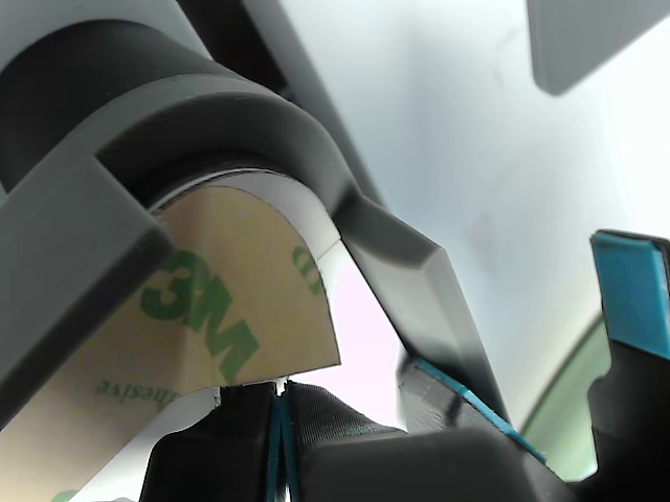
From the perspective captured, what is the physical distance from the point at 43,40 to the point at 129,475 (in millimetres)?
89

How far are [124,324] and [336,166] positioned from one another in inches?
1.84

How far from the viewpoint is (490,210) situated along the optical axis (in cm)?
35.2

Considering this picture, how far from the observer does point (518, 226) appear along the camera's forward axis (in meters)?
0.379

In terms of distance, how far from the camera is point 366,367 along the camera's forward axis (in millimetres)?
155

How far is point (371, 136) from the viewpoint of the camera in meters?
0.272

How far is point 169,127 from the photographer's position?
3.98 inches

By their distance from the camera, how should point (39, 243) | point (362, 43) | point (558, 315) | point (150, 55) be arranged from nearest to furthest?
point (39, 243)
point (150, 55)
point (362, 43)
point (558, 315)

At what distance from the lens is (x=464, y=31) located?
0.275m

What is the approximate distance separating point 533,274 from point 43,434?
35.5 cm

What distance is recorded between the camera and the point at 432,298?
0.129m

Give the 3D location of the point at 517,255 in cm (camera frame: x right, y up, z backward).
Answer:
(9.5, 0.7, -39.4)

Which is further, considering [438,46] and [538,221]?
[538,221]

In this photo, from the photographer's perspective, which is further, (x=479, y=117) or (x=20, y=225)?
(x=479, y=117)

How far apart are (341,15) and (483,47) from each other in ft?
0.264

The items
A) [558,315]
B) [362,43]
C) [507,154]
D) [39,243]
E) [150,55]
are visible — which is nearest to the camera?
[39,243]

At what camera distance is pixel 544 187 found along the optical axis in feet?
1.236

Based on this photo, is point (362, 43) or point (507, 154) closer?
point (362, 43)

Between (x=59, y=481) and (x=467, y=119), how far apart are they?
242mm

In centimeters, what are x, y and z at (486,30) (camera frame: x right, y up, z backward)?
(5.8, 9.9, -28.3)

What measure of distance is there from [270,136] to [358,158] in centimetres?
16.2

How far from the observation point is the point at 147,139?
0.100 metres

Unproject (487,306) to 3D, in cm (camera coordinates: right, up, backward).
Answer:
(7.8, -2.2, -39.9)
